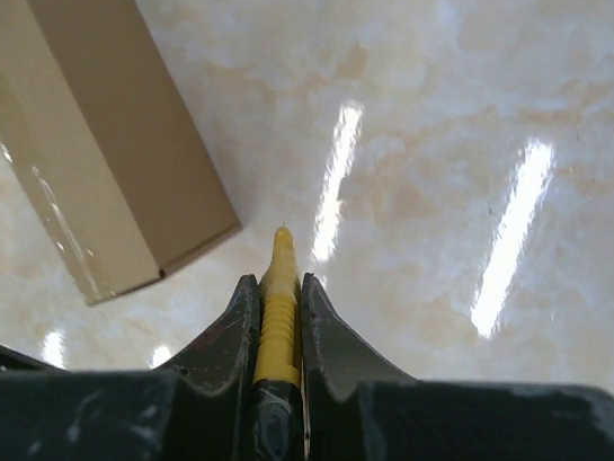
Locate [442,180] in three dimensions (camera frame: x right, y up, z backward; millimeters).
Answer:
(76, 28, -250)

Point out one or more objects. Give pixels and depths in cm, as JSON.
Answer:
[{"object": "box", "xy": [85, 120], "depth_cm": 19.2}, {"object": "yellow utility knife", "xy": [281, 256], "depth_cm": 15.0}]

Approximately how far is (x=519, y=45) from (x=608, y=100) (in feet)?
0.169

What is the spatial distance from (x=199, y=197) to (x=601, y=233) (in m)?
0.221

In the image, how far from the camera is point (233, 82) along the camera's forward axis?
0.872 feet

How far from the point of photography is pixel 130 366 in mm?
343

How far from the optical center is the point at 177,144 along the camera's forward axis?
252 millimetres

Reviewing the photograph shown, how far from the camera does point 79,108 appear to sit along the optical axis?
19.1 centimetres

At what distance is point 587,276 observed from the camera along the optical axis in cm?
24.3

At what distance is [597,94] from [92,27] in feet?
0.841

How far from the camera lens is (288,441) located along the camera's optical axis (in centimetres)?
7.8

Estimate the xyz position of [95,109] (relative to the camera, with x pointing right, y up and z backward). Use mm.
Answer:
(-97, 56, -199)

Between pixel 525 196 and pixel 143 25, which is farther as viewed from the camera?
pixel 143 25

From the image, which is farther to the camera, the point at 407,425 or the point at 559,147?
the point at 559,147

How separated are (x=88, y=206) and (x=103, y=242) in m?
0.018

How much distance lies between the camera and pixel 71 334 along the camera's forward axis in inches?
13.79

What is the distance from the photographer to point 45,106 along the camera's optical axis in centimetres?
19.4

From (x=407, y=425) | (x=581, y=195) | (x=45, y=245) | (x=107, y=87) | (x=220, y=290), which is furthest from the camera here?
(x=45, y=245)
